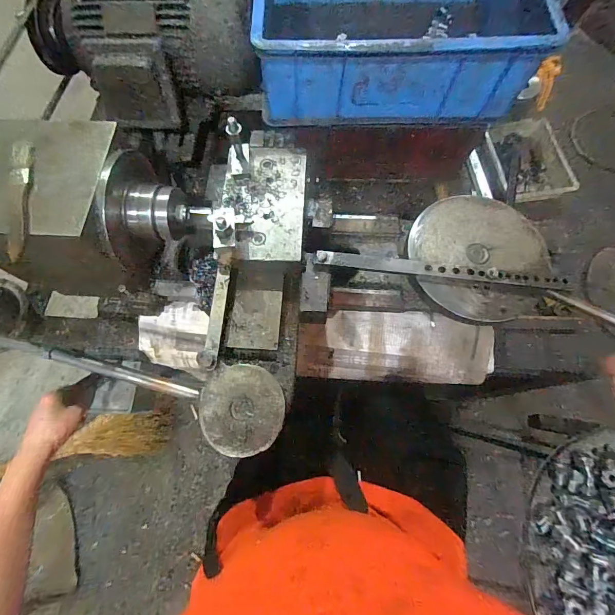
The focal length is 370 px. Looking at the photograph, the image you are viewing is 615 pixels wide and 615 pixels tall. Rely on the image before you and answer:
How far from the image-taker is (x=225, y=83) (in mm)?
597

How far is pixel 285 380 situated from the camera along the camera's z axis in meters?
0.487

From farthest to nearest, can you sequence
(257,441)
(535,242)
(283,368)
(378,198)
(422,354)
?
(378,198), (422,354), (535,242), (283,368), (257,441)

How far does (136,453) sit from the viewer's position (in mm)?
1271

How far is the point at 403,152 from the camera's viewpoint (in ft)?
2.308

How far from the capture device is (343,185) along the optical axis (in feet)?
2.419

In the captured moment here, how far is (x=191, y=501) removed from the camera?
4.167 ft

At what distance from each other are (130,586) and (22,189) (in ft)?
4.264

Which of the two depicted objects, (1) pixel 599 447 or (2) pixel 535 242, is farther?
(1) pixel 599 447

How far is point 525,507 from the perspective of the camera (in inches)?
22.67

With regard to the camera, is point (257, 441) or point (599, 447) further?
point (599, 447)

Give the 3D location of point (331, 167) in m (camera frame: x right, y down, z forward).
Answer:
(0.047, -0.280, 0.718)

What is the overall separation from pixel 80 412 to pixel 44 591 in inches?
42.25

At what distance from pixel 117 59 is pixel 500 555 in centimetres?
92.5

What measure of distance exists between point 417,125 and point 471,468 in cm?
56.2

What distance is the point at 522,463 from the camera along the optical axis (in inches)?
23.61

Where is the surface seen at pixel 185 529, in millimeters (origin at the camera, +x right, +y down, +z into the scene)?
(-396, 708, 1253)

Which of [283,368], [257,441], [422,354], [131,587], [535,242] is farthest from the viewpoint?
[131,587]

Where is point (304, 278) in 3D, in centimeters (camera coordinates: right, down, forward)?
(-0.4, -4.3, 52.7)

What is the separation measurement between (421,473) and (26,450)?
1.883 feet

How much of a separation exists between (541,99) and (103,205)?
3.041 ft

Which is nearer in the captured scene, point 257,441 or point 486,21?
point 257,441

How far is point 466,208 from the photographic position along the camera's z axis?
55.0 cm
